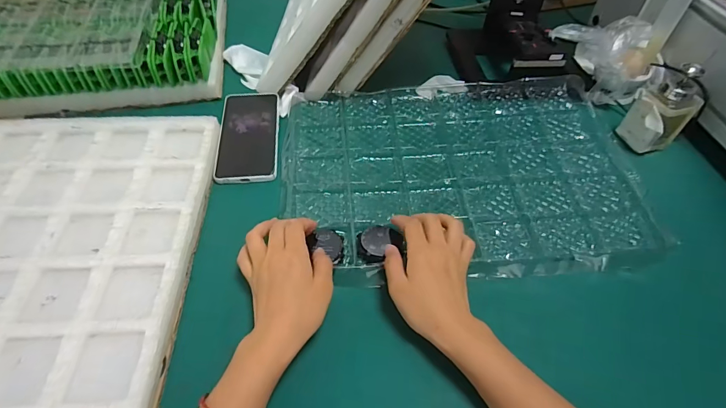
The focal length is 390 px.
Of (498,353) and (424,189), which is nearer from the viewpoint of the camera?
(498,353)

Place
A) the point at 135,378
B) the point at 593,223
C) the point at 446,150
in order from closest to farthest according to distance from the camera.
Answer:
the point at 135,378, the point at 593,223, the point at 446,150

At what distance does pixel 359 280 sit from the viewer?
0.412 m

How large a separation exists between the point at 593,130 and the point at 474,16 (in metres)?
0.378

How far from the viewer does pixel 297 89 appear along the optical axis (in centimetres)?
58.3

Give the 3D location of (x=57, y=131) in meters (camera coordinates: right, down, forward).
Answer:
(-0.392, -0.093, 0.499)

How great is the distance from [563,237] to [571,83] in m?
0.269

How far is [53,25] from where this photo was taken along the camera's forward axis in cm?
56.6

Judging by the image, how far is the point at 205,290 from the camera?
405mm

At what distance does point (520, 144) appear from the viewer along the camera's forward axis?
0.540m

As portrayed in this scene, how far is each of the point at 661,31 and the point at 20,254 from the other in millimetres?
840

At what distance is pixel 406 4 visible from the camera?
48.9 cm

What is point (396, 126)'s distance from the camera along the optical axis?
55.9 cm

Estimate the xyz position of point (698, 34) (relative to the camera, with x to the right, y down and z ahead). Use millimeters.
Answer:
(456, -230, 528)

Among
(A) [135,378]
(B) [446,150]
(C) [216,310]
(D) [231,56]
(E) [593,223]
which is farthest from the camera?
(D) [231,56]

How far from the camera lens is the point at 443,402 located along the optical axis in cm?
33.8

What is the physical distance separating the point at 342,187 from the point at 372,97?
176 mm

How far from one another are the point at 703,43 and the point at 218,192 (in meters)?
0.675

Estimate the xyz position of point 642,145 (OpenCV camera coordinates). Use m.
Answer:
(0.382, -0.080, 0.532)

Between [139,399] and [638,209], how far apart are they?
553 millimetres

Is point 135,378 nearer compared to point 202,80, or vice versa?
point 135,378

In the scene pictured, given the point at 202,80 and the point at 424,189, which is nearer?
the point at 424,189

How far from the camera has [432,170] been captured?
20.34 inches
